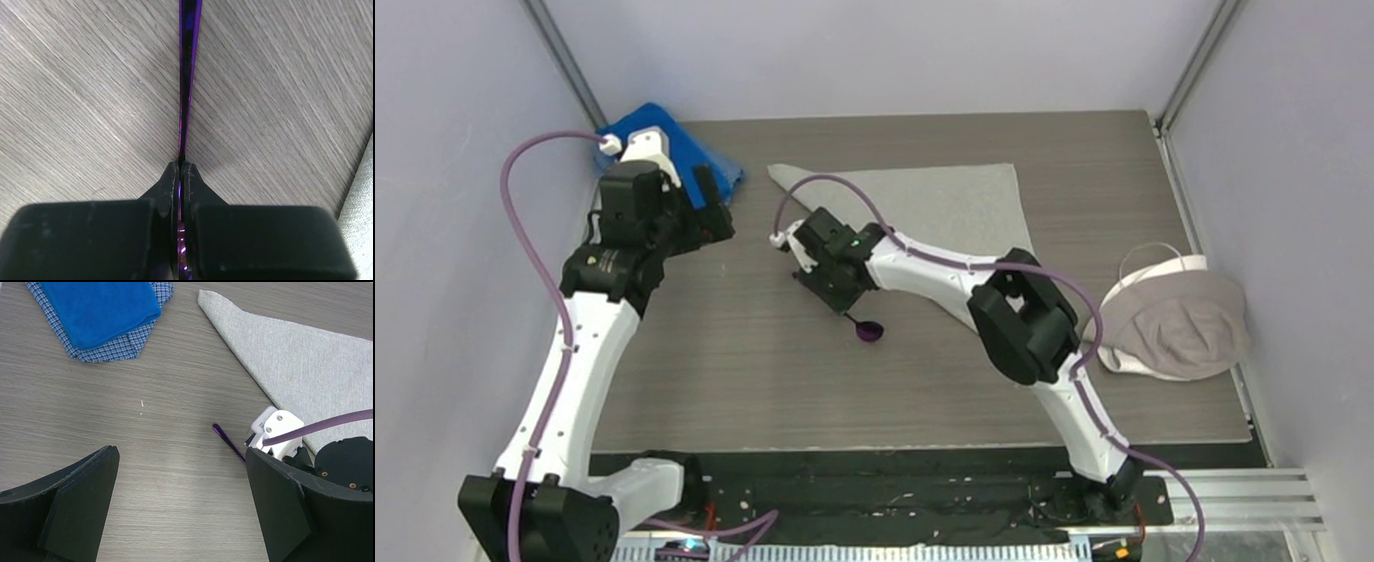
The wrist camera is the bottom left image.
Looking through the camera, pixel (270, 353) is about 0.45 meters away.
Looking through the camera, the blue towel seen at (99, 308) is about 0.35 meters away.
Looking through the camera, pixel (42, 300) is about 0.35 meters away.
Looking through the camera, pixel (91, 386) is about 0.37 meters away.
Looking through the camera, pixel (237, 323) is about 0.43 meters away.
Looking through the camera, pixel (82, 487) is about 0.10 meters away.
